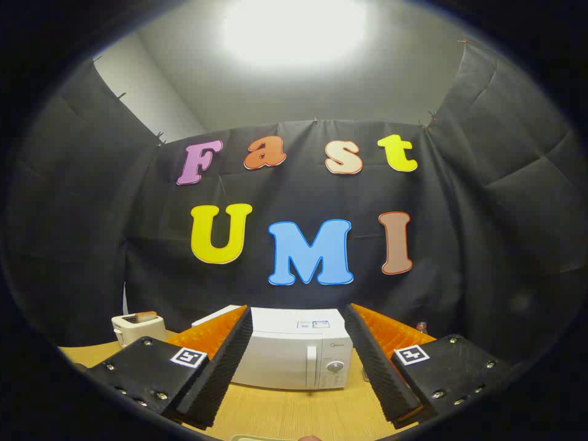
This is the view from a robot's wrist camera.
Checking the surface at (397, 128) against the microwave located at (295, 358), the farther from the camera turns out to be the surface at (397, 128).
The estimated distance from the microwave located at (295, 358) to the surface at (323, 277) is 42 cm.
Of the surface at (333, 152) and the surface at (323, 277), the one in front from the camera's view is the surface at (323, 277).
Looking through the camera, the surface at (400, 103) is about 168 cm away.
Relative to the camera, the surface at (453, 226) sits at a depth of 68 cm.
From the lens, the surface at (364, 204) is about 81 cm away.
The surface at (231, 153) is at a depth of 102 cm.
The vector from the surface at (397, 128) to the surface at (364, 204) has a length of 64 cm.
